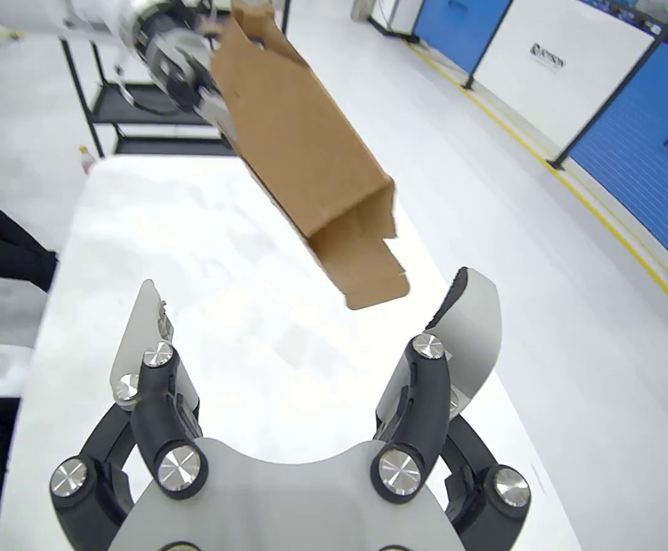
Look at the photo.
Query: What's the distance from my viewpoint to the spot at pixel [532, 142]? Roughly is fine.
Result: Approx. 99 inches
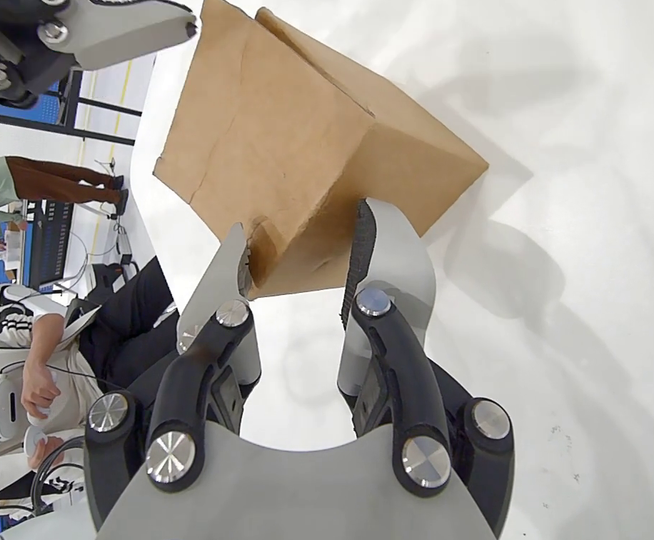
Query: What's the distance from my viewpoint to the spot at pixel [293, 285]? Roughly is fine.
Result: Approx. 5 inches
